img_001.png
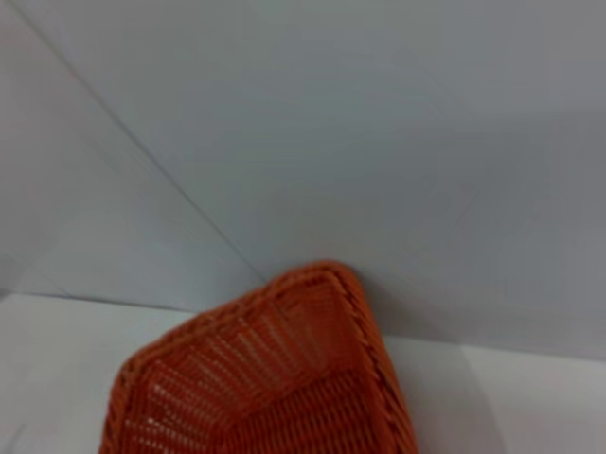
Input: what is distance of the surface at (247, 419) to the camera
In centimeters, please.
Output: 51.2
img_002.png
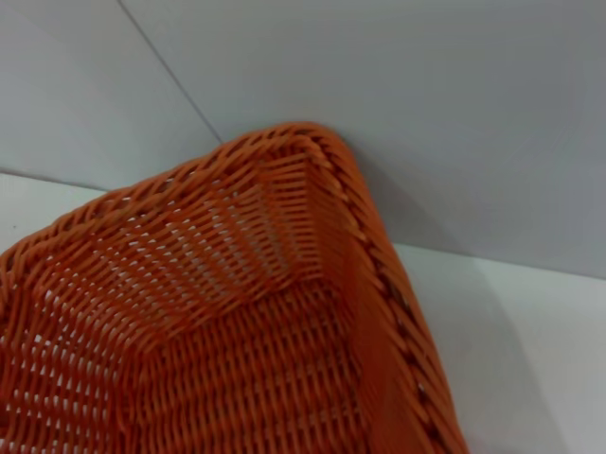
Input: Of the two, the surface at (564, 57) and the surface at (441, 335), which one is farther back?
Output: surface at (441, 335)
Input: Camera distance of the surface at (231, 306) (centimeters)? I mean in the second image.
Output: 39.9
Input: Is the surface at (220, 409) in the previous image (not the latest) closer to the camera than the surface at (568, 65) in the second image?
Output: Nope
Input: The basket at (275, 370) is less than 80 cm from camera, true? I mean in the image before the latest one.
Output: Yep
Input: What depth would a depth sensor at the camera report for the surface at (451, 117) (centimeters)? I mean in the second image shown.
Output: 24.6
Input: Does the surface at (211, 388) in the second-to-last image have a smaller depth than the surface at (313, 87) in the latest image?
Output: Nope
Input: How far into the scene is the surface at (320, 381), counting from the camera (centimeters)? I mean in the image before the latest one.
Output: 49.8
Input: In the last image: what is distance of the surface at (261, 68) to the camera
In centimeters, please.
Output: 26.4
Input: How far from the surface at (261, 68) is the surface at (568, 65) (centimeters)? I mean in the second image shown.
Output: 13.0
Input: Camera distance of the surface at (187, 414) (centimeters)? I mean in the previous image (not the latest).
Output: 49.9
